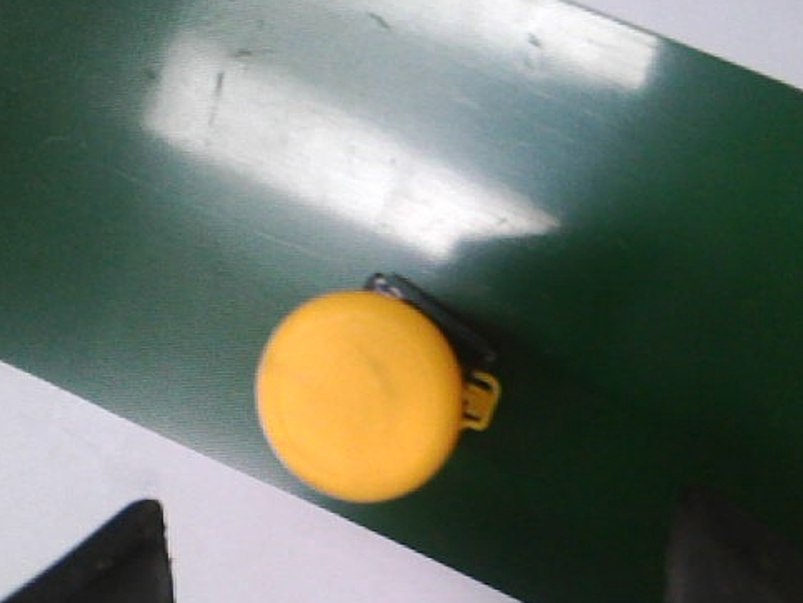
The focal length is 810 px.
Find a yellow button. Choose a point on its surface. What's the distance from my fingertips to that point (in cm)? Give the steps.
Where the fingertips would meet: pixel (431, 556), depth ≈ 11.7 cm
Yellow button: pixel (360, 377), depth ≈ 15.7 cm
Forward = object depth − fingertip depth = 15.7 − 11.7 = 4.0 cm
Right of the fingertips ≈ -1.3 cm
Down from the fingertips ≈ -2.4 cm
Straight-line distance = √(forward² + right² + down²) = √(4.0² + (-1.3)² + (-2.4)²) = 4.8 cm
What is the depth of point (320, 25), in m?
0.21
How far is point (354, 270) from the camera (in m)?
0.22
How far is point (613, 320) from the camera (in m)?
0.21
